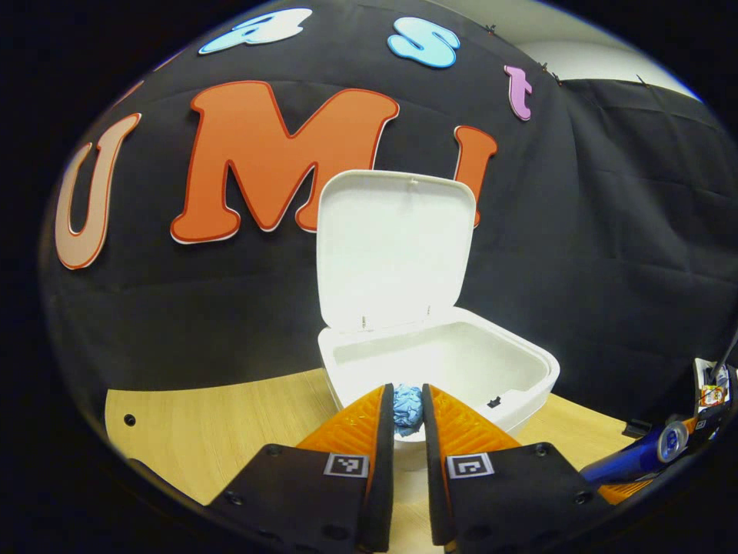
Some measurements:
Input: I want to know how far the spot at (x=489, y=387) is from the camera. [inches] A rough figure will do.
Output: 10 in
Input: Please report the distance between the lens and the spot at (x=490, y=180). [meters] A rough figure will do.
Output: 0.55 m
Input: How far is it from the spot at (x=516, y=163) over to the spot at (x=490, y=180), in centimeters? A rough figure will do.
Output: 16 cm
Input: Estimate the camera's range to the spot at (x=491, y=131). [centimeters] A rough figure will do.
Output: 49 cm
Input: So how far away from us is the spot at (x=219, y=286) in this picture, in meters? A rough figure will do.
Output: 0.37 m
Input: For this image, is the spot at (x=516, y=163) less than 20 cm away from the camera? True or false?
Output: false
